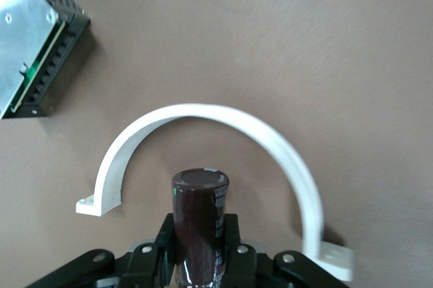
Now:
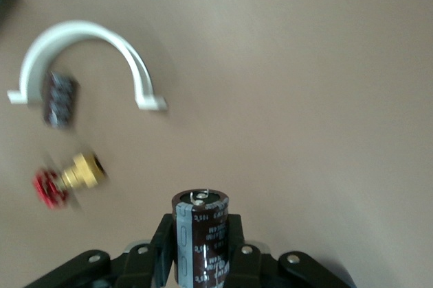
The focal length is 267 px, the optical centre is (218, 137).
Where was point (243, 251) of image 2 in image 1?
on the gripper
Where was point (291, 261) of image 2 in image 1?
on the gripper
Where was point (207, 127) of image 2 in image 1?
out of view
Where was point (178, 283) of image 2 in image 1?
moved
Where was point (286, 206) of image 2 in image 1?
out of view
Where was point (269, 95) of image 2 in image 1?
out of view
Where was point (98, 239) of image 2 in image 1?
out of view
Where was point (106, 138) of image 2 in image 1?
hidden
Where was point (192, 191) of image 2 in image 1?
moved
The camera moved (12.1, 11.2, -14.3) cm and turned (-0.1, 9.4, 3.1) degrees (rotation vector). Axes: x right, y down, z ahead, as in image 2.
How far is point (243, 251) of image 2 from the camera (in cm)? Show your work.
Same point in image 1: it moves with the camera, so can't triangulate
Depth ≈ 11.7 cm
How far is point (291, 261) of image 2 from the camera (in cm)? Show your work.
Same point in image 1: it moves with the camera, so can't triangulate
Depth ≈ 10.7 cm
